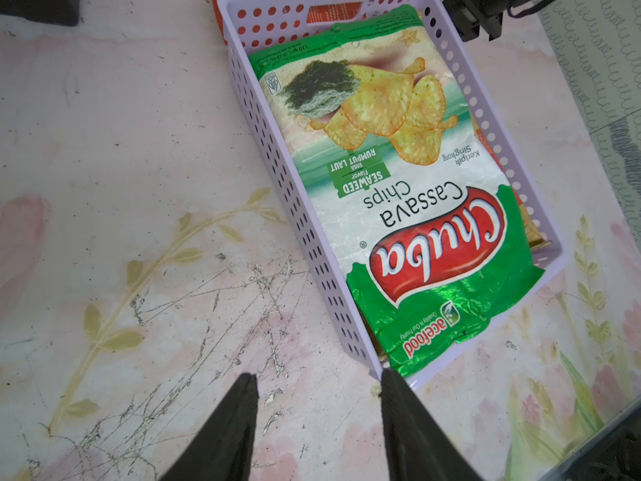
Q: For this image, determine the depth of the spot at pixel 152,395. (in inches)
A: 8.7
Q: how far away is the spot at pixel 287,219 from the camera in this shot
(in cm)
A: 28.6
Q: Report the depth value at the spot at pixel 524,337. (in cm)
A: 35.2
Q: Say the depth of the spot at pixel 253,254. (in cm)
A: 26.8
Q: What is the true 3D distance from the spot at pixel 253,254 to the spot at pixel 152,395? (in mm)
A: 134
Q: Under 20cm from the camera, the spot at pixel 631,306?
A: no
